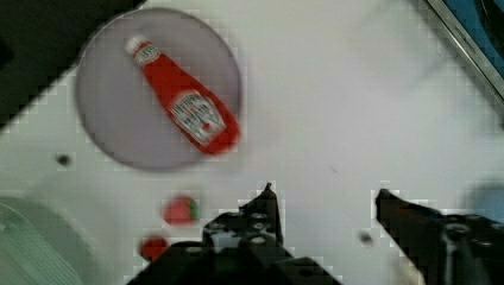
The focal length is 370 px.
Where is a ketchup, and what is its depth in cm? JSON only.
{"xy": [183, 107], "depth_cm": 51.9}
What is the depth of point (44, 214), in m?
0.549
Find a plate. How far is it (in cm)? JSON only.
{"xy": [111, 100], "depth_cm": 53.4}
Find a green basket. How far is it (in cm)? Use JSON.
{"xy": [32, 249], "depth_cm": 54.9}
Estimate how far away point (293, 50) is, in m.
0.556
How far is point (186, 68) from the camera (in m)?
0.542
